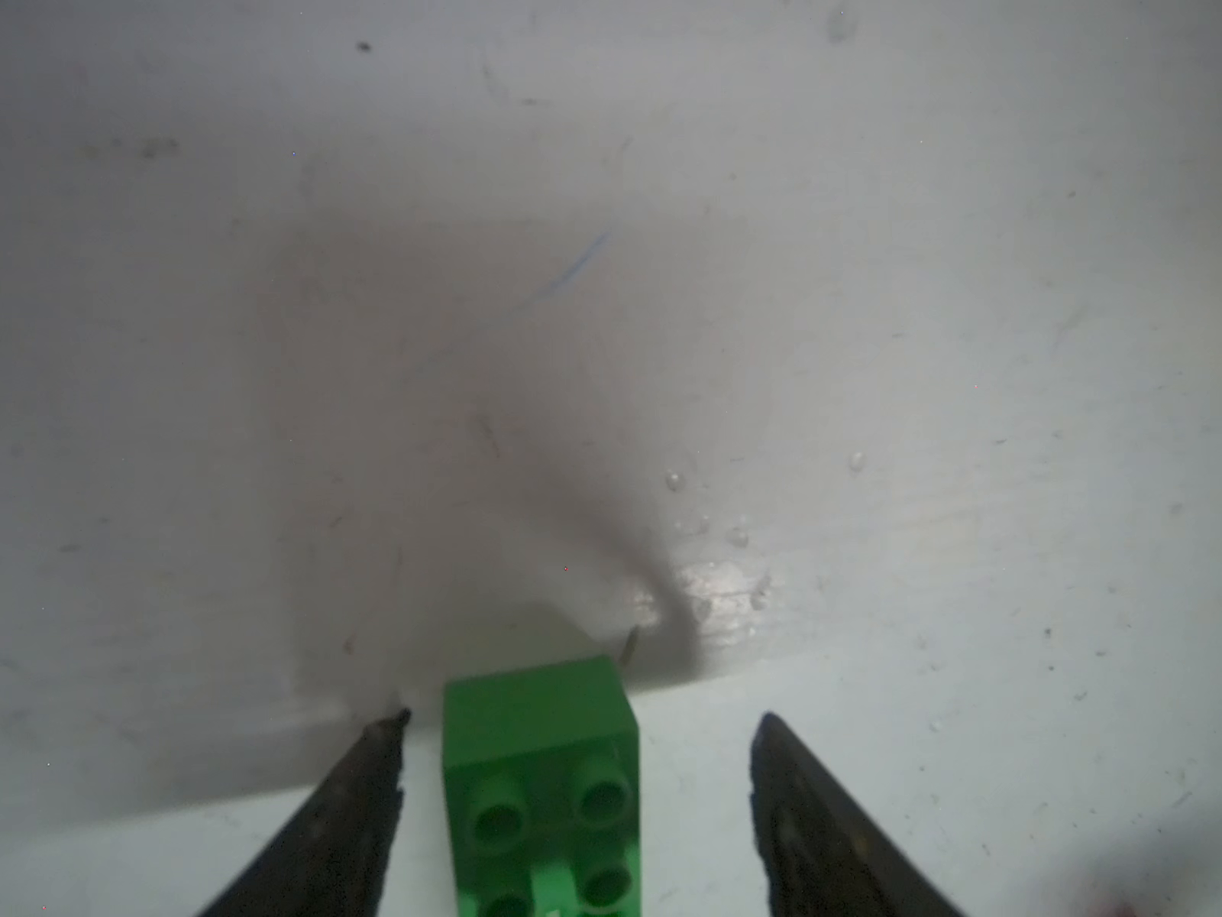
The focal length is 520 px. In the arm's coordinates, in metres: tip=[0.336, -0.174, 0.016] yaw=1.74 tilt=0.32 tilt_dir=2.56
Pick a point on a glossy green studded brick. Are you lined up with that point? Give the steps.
Glossy green studded brick: pixel (540, 762)
Spot straight below the gripper: (571, 739)
Error right in the picture ≈ -0.008 m
Error up in the picture ≈ 0.012 m (measured parallel to the ground, though from here the point appears below the landing spot)
Picture right, in the arm's axes = (cos(yaw), sin(yaw)) = (cos(1.74), sin(1.74)) = (-0.168, 0.986)
Picture up, in the arm's axes = (-sin(yaw), cos(yaw)) = (-0.986, -0.168)
Move = error right × picture right + error up × picture up = -0.008 × (-0.168, 0.986) + 0.012 × (-0.986, -0.168) = (-0.010, -0.010) m
New position = tip + move = (0.336, -0.174) + (-0.010, -0.010) = (0.326, -0.184) m
Distance to move = √((-0.010)² + (-0.010)²) = 0.014 m
Lined up (within 0.02 m)? 0.014 < 0.02, so yes
